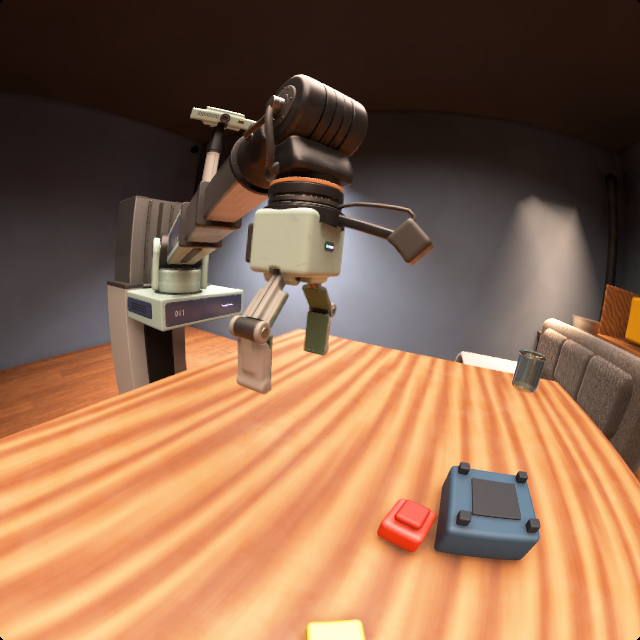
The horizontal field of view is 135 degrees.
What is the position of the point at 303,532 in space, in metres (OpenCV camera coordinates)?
(-0.015, 0.196, 0.197)

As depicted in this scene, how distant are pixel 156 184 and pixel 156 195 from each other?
0.14m

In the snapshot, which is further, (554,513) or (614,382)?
(614,382)

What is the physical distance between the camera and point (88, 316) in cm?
216.3

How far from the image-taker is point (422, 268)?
2.16 metres

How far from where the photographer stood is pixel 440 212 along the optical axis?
79.15 inches

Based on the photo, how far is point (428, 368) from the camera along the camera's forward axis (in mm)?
660

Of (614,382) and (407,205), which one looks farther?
(407,205)

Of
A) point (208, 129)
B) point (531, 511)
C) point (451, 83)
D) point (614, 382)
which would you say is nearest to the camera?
point (531, 511)

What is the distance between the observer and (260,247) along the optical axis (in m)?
0.20

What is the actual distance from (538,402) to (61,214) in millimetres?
3454

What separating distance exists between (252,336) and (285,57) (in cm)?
228.9

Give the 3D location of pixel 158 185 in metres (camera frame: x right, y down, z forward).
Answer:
(-1.964, -1.635, 2.614)

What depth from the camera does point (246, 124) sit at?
83.1 cm

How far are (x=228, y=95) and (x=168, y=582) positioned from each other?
9.837 feet

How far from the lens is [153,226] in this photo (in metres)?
0.78

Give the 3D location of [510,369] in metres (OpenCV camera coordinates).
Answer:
(1.300, 0.338, 1.517)

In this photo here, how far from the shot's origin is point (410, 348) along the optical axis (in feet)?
7.57

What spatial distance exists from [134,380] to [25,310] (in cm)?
222.8

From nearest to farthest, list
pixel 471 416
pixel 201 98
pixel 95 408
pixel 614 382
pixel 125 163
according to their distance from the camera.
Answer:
1. pixel 95 408
2. pixel 471 416
3. pixel 614 382
4. pixel 201 98
5. pixel 125 163

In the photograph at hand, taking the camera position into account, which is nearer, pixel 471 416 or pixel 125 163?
pixel 471 416

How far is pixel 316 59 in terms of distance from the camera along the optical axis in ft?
4.44

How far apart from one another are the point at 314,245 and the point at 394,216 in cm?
226.3
